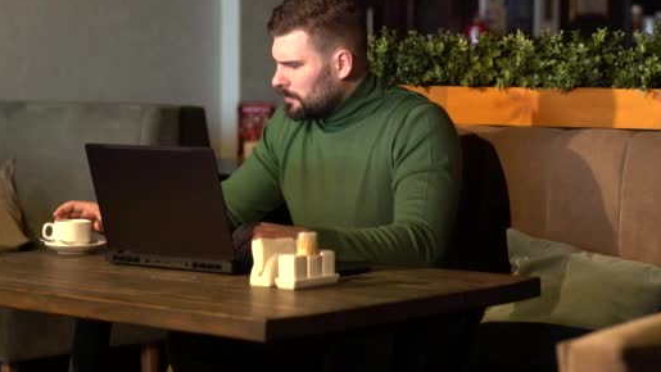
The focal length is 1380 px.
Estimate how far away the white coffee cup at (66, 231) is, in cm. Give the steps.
Opposite edges: (41, 231), (92, 231)
Actual size ≈ 10.4 cm
Size in pixels = 92 − 41 = 51 px
Depth = focal length × actual size / size in pixels = 1380 × 10.4 / 51 = 281.4 cm
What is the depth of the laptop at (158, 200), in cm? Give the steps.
Opposite edges: (103, 232), (249, 232)
Actual size ≈ 26.7 cm
Size in pixels = 249 − 103 = 146 px
Depth = focal length × actual size / size in pixels = 1380 × 26.7 / 146 = 252.4 cm
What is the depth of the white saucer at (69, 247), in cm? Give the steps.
Opposite edges: (43, 244), (106, 241)
Actual size ≈ 12.9 cm
Size in pixels = √((106 − 43)² + (244 − 241)²) = 63 px
Depth = focal length × actual size / size in pixels = 1380 × 12.9 / 63 = 282.6 cm
